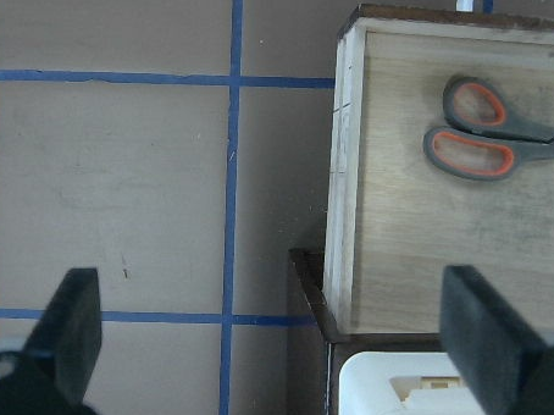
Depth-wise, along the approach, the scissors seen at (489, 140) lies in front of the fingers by 27.8 centimeters.
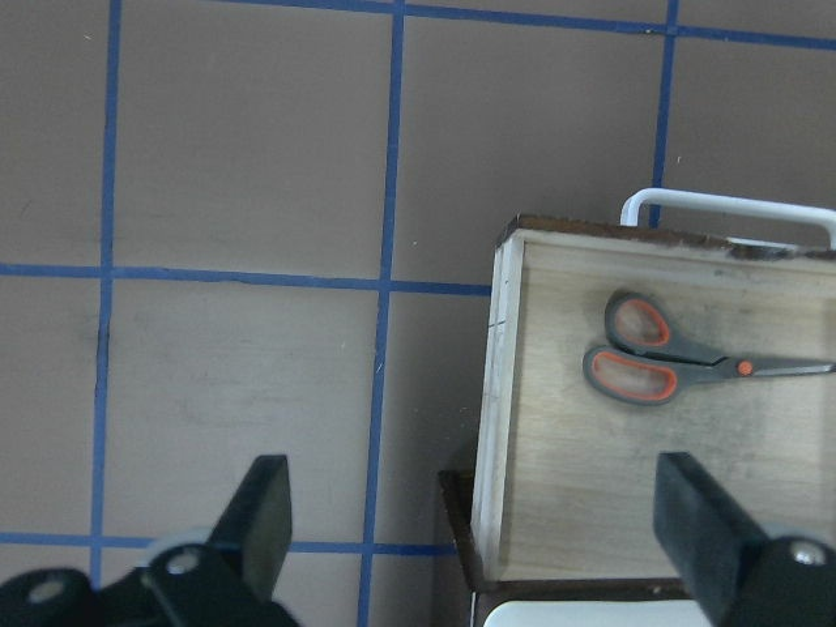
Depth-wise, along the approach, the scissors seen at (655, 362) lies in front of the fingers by 27.4 centimeters.
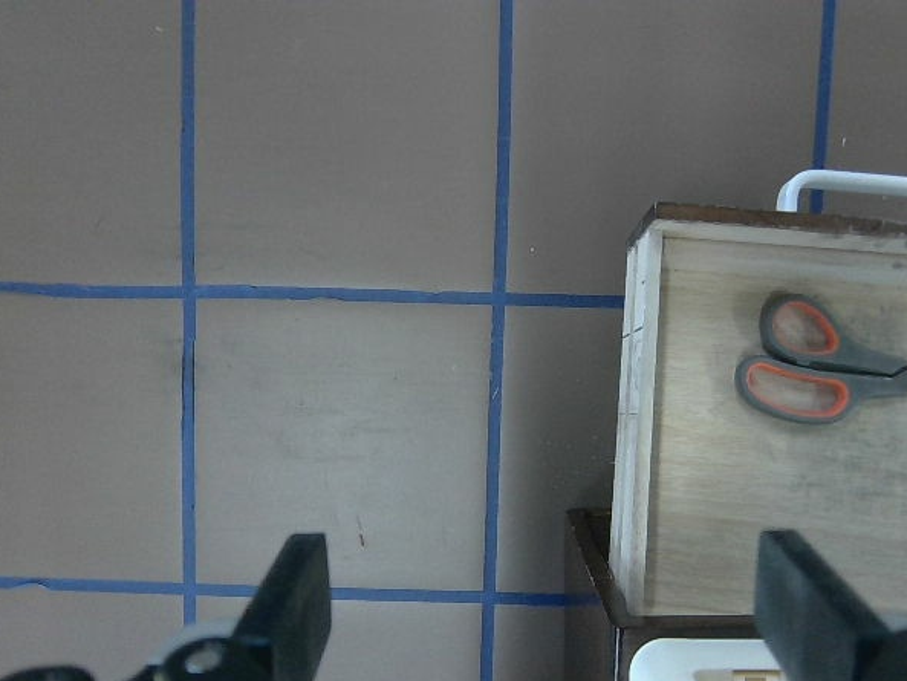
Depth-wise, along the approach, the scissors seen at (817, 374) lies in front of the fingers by 27.7 centimeters.
